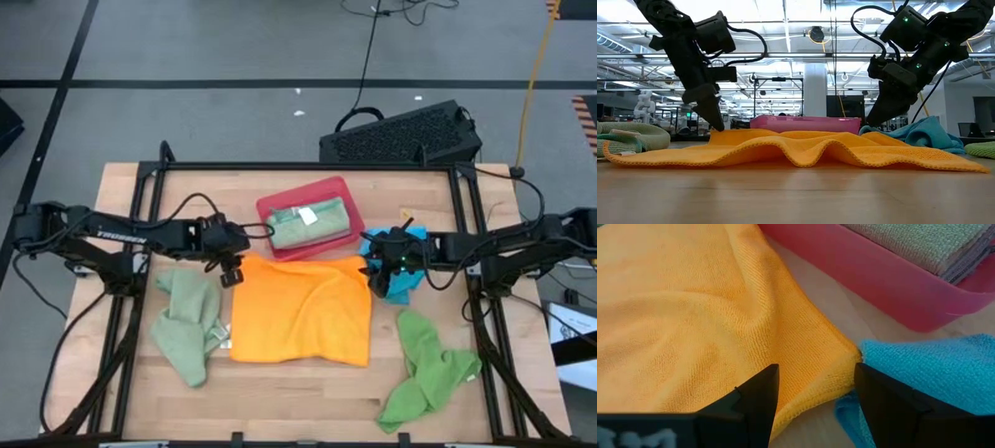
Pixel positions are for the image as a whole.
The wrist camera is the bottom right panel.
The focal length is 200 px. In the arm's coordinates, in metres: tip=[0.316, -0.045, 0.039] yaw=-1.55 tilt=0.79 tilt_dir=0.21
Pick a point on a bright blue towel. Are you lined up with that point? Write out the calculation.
Bright blue towel: at (933, 373)
Where the gripper would land, going straight down: (824, 386)
Error right in the picture ≈ 0.063 m
Error up in the picture ≈ -0.002 m
Picture right, in the arm's axes = (cos(yaw), sin(yaw)) = (cos(-1.55), sin(-1.55)) = (0.021, -1.000)
Picture up, in the arm's axes = (-sin(yaw), cos(yaw)) = (1.000, 0.021)
Move = error right · picture right + error up · picture up = 0.063 · (0.021, -1.000) + (-0.002) · (1.000, 0.021) = (-0.001, -0.063) m
Target = tip + move = (0.316, -0.045) + (-0.001, -0.063) = (0.315, -0.108) m
Distance to move = √((-0.001)² + (-0.063)²) = 0.063 m
Lined up (within 0.02 m)? 0.063 ≥ 0.02, so no
